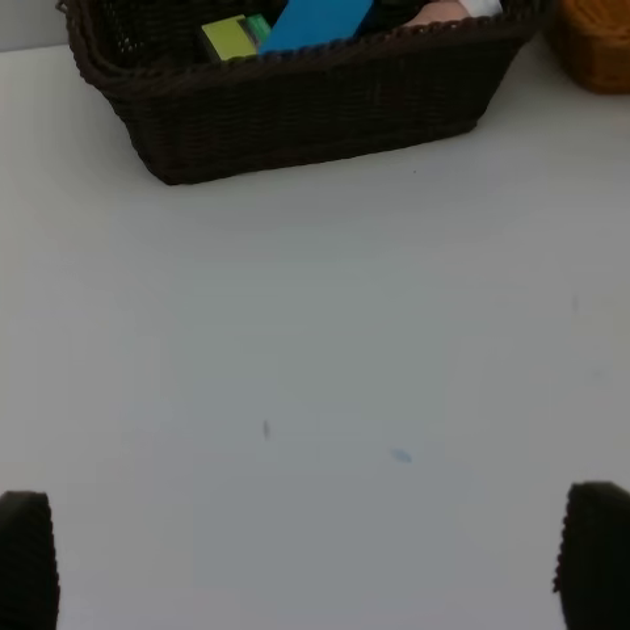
The gripper needs to line up with the brown basket at <379, 91>; what side-to-side move does that take? (Unit: millimetres) Tell me briefly.
Laterally, the brown basket at <379, 91> lies away from the gripper tips by 58 millimeters right.
What's the camera depth reading for the brown basket at <379, 91>? (Unit: millimetres) Tell me briefly.
From the lens, the brown basket at <379, 91> is about 491 millimeters away.
